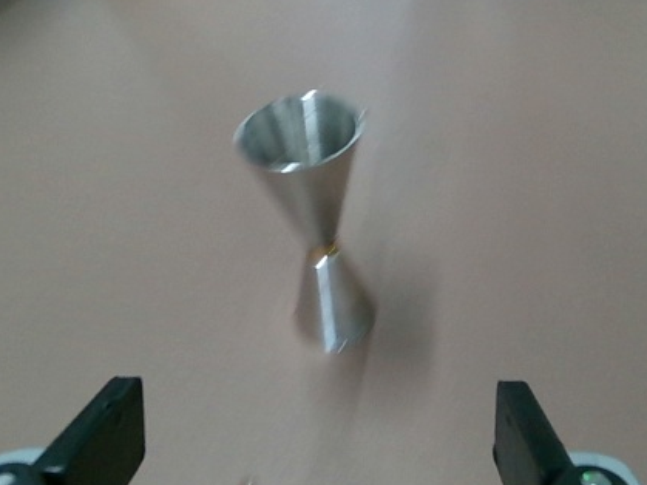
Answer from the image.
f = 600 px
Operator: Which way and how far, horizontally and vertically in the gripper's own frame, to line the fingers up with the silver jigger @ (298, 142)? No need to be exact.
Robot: left 1 centimeter / up 6 centimeters
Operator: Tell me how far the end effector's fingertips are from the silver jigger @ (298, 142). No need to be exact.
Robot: 11 centimeters
